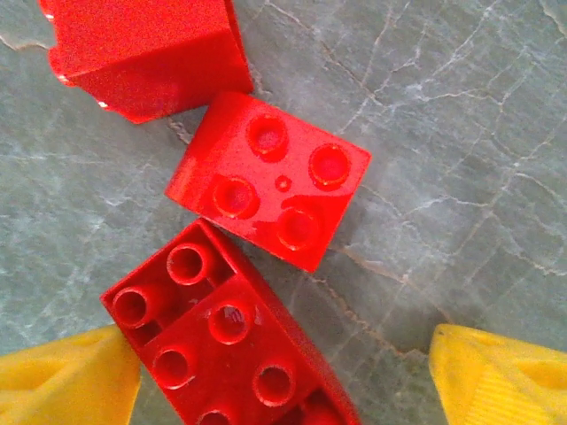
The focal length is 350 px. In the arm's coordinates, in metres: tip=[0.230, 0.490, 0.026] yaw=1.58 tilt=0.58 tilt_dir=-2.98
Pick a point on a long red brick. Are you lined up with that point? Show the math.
Long red brick: at (230, 345)
Spot straight below the gripper: (288, 339)
Error right in the picture ~ -0.011 m
Error up in the picture ~ 0.003 m
Picture right, in the arm's axes = (cos(yaw), sin(yaw)) = (cos(1.58), sin(1.58)) = (-0.009, 1.000)
Picture up, in the arm's axes = (-sin(yaw), cos(yaw)) = (-1.000, -0.009)
Move = error right * picture right + error up * picture up = -0.011 * (-0.009, 1.000) + 0.003 * (-1.000, -0.009) = (-0.003, -0.011) m
New position = tip + move = (0.230, 0.490) + (-0.003, -0.011) = (0.227, 0.479) m
Distance to move = sqrt((-0.003)**2 + (-0.011)**2) = 0.011 m
Lined up (within 0.02 m)? 0.011 < 0.02, so yes
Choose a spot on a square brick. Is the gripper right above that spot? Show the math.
Square brick: at (270, 181)
Spot straight below the gripper: (288, 339)
Error right in the picture ~ -0.003 m
Error up in the picture ~ 0.040 m
Picture right, in the arm's axes = (cos(yaw), sin(yaw)) = (cos(1.58), sin(1.58)) = (-0.009, 1.000)
Picture up, in the arm's axes = (-sin(yaw), cos(yaw)) = (-1.000, -0.009)
Move = error right * picture right + error up * picture up = -0.003 * (-0.009, 1.000) + 0.040 * (-1.000, -0.009) = (-0.040, -0.003) m
New position = tip + move = (0.230, 0.490) + (-0.040, -0.003) = (0.190, 0.487) m
Distance to move = sqrt((-0.040)**2 + (-0.003)**2) = 0.040 m
Lined up (within 0.02 m)? 0.040 >= 0.02, so no
